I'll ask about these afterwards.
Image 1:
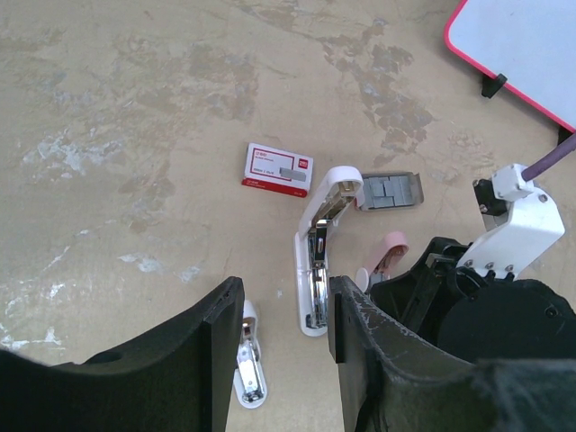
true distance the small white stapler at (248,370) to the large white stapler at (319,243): 13 centimeters
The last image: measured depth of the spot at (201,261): 37 centimeters
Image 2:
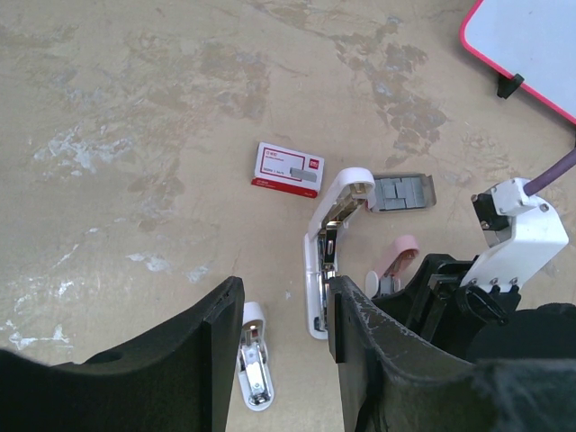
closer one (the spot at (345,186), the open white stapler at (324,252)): The spot at (345,186)
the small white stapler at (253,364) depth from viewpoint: 34 centimeters
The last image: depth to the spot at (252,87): 41 centimeters
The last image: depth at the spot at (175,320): 10 centimeters
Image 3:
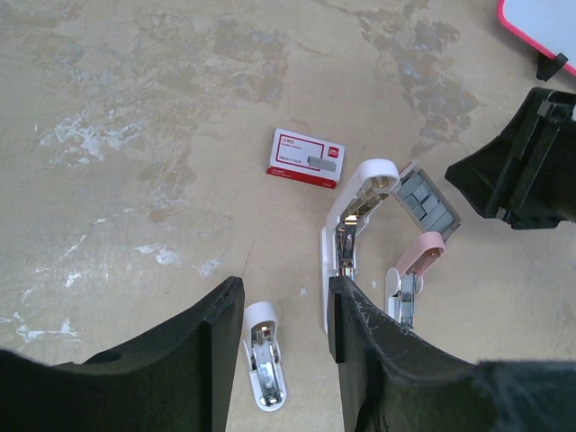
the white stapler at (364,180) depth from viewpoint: 27 centimeters
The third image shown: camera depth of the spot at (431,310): 38 centimeters
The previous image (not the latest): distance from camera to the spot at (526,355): 16 centimeters
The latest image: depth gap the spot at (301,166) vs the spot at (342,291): 24 centimeters
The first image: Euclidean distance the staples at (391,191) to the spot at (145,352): 39 centimeters
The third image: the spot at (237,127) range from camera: 37 centimeters
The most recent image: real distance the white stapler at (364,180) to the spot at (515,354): 28 centimeters
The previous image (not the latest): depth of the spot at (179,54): 40 centimeters
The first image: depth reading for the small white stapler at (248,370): 34 centimeters
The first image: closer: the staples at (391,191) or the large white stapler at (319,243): The large white stapler
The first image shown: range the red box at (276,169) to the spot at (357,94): 15 centimeters
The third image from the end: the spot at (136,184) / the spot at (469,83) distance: 44 centimeters
